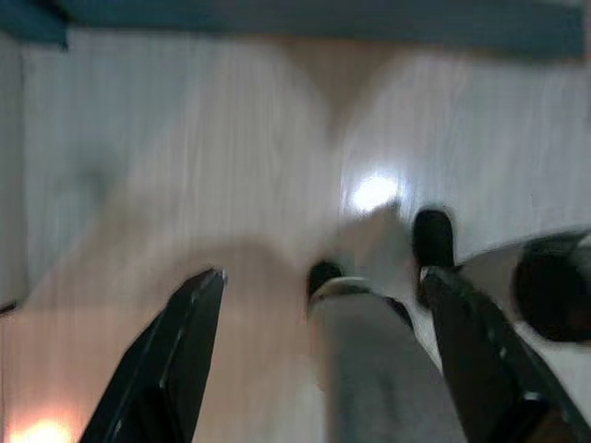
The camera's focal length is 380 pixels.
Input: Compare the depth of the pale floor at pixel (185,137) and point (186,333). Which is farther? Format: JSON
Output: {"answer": "pale floor at pixel (185,137)"}
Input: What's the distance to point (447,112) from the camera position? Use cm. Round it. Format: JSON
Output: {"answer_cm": 64}
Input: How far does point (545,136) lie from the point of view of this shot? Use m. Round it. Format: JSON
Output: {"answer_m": 0.63}
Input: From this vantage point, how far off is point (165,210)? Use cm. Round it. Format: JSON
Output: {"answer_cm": 67}
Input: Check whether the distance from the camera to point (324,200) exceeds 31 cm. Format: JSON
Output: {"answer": true}
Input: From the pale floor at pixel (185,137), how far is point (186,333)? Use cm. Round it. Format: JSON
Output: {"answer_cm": 64}
